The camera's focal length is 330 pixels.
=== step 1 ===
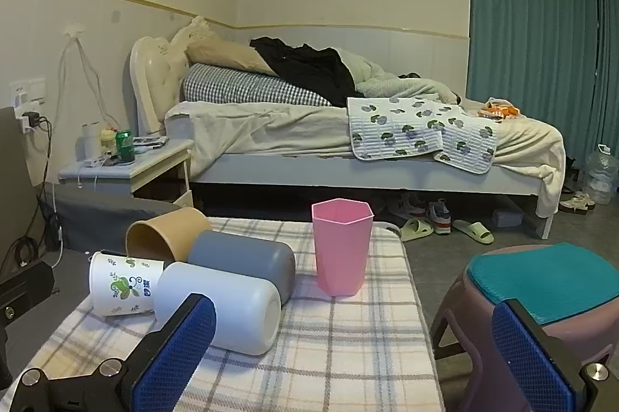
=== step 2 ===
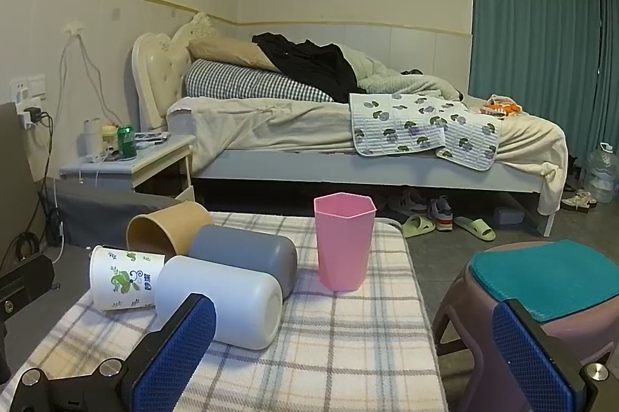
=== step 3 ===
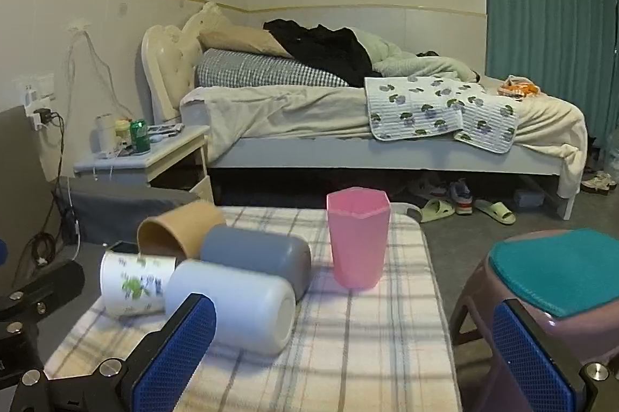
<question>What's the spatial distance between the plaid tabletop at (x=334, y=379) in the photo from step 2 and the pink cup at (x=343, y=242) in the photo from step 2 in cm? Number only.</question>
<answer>13.7</answer>
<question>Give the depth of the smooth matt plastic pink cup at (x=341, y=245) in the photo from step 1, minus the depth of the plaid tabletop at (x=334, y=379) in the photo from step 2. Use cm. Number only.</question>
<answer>8.8</answer>
